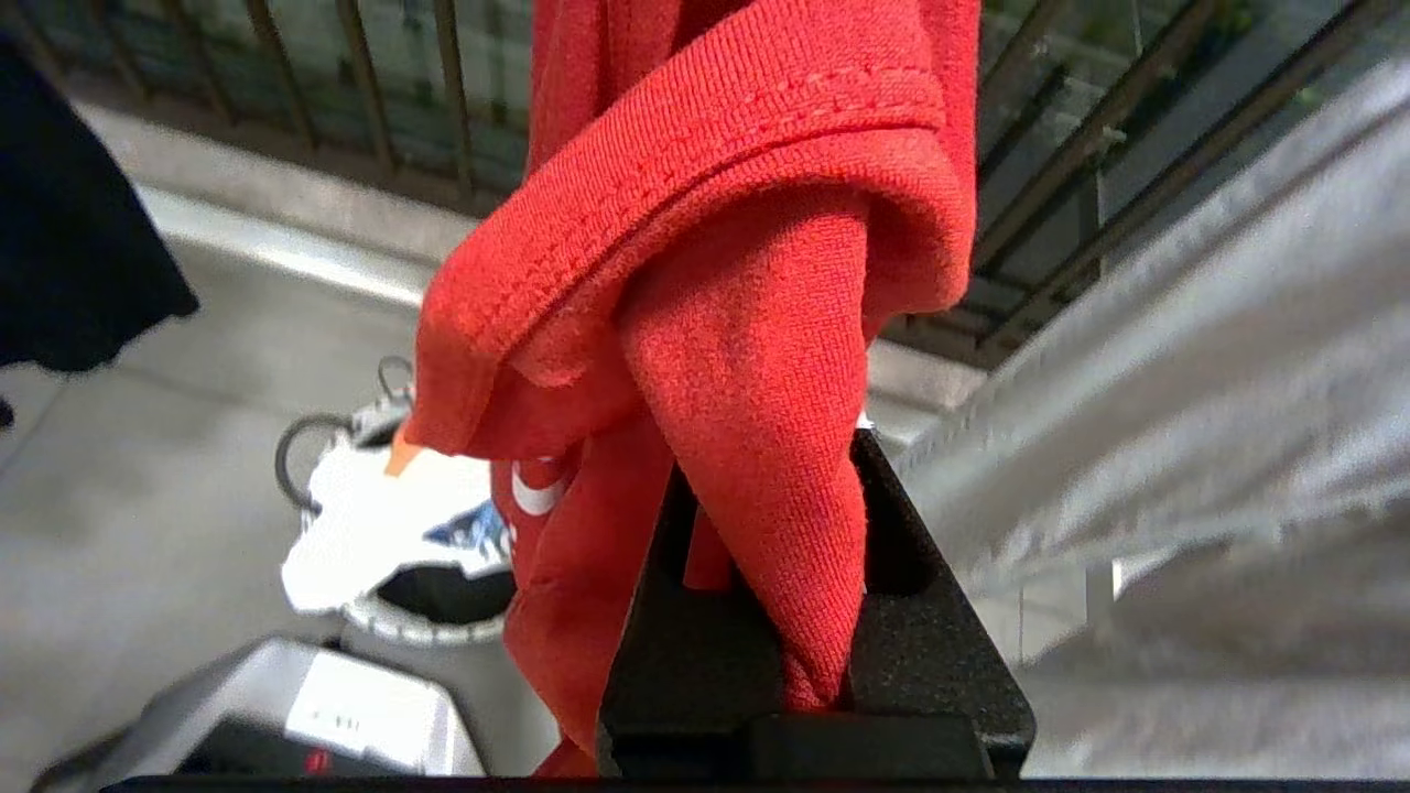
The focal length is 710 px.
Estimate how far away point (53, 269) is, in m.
0.609
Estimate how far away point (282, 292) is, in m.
1.199
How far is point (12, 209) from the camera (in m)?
0.562
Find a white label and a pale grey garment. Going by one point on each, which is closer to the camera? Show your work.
White label: pixel (365, 708), depth ≈ 85.7 cm
Pale grey garment: pixel (1192, 420), depth ≈ 46.6 cm
Comparison: 46.6 < 85.7
Closer to the camera: pale grey garment
